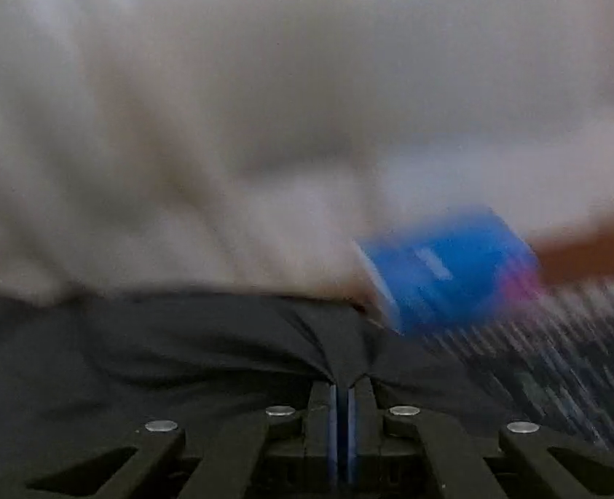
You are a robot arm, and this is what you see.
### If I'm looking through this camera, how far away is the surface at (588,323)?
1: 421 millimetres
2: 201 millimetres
1

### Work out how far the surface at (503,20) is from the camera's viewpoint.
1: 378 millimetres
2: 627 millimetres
1

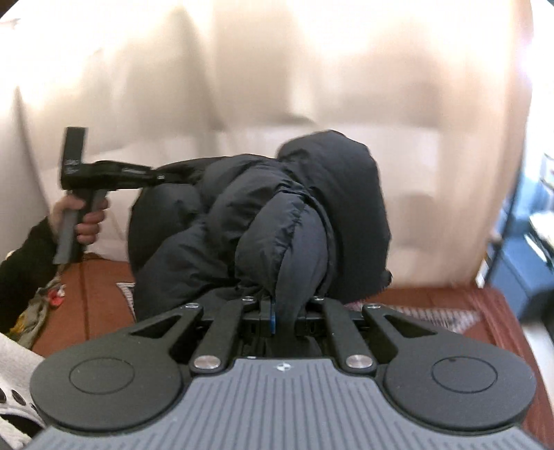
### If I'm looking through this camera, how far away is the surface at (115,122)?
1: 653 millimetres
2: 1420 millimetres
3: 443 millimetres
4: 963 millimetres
1

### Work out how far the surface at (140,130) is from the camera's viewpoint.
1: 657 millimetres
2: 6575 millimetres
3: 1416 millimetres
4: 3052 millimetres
1

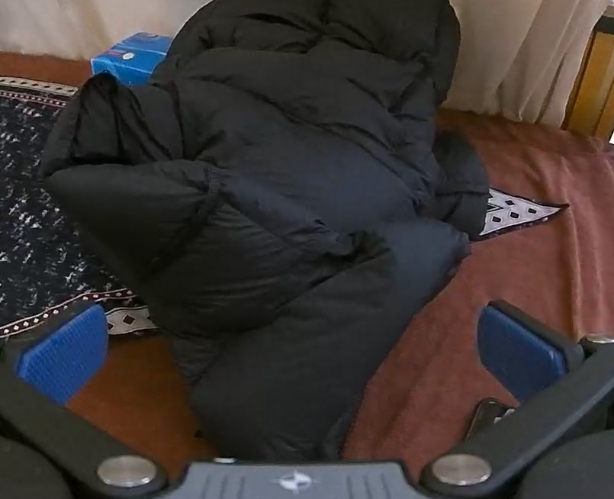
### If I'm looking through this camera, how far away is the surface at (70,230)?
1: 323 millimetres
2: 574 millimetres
2

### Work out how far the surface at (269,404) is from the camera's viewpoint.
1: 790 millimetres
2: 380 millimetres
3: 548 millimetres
2

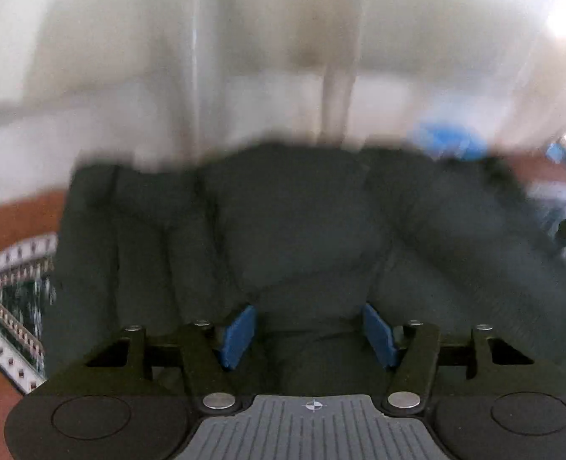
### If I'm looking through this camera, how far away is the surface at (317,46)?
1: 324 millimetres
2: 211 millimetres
1

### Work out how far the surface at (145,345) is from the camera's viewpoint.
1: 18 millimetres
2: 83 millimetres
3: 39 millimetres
2

